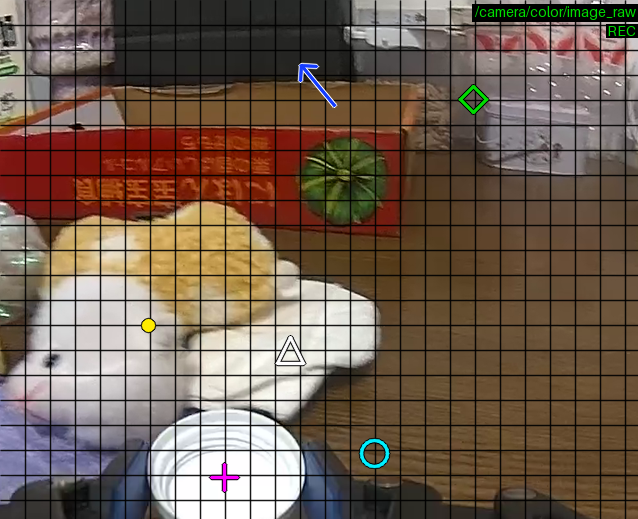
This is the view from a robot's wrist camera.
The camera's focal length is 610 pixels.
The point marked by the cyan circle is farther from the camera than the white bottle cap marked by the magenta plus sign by 0.086 m.
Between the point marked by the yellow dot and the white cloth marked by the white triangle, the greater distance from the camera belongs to the white cloth marked by the white triangle.
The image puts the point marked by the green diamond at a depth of 0.613 m.
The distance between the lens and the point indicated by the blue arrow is 0.587 m.
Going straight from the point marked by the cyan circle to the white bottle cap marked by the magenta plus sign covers 0.098 m.
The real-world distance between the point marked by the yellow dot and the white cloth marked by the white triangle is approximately 0.059 m.
